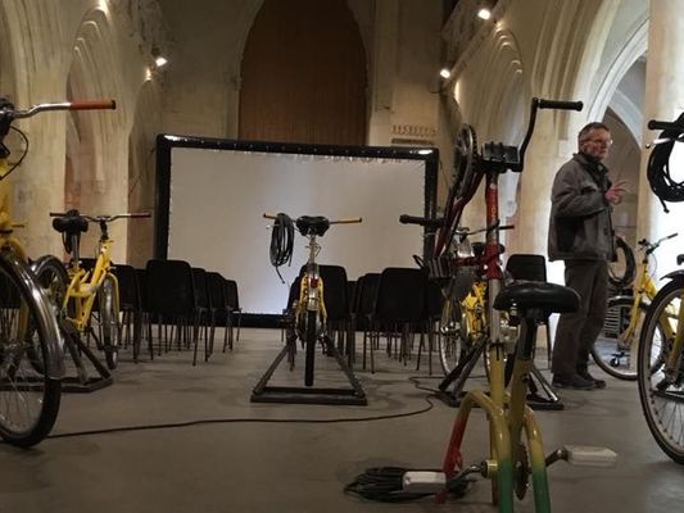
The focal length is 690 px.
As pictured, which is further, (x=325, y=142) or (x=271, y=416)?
(x=325, y=142)

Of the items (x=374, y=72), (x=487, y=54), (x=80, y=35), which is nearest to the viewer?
(x=80, y=35)

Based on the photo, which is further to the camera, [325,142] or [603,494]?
[325,142]

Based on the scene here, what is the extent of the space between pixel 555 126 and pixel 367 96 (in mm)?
9107

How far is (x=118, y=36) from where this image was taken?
38.9 ft

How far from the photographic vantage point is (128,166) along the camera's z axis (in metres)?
15.0

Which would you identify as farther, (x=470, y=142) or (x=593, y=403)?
(x=593, y=403)

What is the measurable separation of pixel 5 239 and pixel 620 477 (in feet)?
7.58

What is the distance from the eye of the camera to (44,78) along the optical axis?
8605mm

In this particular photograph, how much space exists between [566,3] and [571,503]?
27.3ft

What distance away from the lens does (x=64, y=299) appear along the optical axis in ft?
13.4

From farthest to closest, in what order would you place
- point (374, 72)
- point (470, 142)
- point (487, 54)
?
point (374, 72) → point (487, 54) → point (470, 142)

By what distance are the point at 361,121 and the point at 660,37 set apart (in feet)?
42.2

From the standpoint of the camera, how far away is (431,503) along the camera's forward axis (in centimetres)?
208

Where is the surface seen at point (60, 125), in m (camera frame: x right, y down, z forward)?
(-3.60, -1.68, 8.78)

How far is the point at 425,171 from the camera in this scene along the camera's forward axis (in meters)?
9.94

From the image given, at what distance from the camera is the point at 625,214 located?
54.3 feet

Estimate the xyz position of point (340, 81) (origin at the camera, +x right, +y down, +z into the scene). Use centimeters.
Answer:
(-3, -459, 1798)

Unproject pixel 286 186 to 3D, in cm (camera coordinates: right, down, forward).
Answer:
(-80, -101, 994)

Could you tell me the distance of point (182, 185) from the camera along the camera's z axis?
32.0 feet

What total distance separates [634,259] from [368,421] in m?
4.02

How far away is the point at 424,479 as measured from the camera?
1.66 m

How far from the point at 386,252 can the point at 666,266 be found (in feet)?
17.2
